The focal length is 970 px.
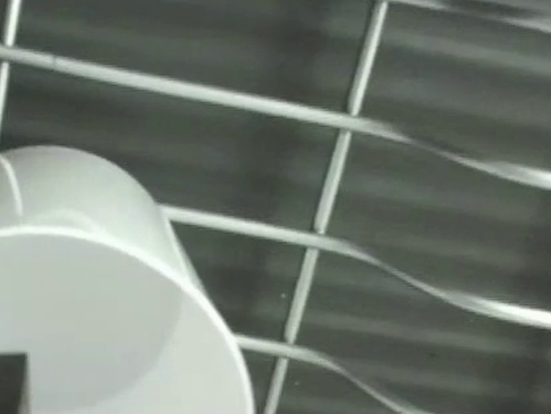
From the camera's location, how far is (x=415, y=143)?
25.1 centimetres

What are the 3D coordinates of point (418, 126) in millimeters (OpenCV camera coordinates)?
(36, -20, 260)

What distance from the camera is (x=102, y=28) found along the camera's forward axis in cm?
23.3

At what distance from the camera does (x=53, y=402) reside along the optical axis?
0.230 m

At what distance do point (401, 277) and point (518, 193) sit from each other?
1.48 inches

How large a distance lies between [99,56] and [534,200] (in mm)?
122

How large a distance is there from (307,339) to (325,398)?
0.065 feet

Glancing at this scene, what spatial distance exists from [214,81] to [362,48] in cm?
3.7

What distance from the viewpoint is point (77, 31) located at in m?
0.231

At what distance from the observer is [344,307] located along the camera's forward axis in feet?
0.889

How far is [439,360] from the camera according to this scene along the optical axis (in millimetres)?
282

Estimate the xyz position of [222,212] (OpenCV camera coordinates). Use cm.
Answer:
(-1.4, 0.1, 25.4)

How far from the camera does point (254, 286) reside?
0.262m

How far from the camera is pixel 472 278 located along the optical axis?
0.277 metres

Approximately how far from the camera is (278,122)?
251mm

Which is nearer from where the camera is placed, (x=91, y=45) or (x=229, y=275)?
(x=91, y=45)

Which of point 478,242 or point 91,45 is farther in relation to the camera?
point 478,242

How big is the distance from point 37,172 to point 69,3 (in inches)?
1.89

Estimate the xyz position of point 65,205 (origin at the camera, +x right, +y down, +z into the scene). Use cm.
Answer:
(-3.9, 0.0, 17.5)
